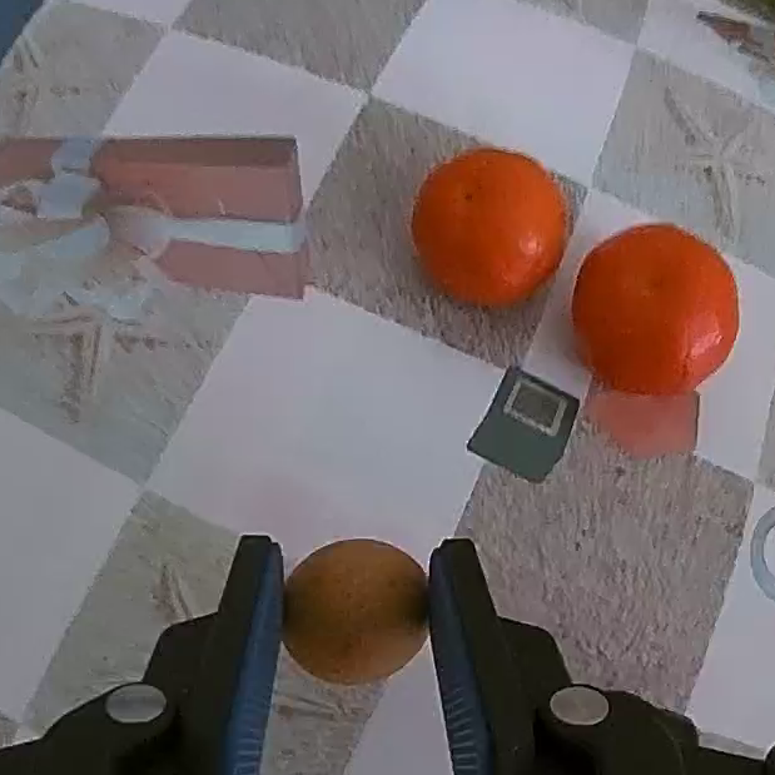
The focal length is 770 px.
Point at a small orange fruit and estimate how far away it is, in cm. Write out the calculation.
Pixel: (490, 223)
Endpoints: (473, 303), (504, 150)
Apparent size = sqrt((504 - 473)**2 + (303 - 150)**2) = 156 px
Actual size ~ 3.5 cm
Distance from the camera = focal length * actual size / apparent size = 770 * 3.5 / 156 = 17.3 cm
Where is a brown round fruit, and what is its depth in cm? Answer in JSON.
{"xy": [357, 601], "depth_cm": 11.8}
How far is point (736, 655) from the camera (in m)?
0.152
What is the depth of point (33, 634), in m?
0.151
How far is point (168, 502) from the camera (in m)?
0.164
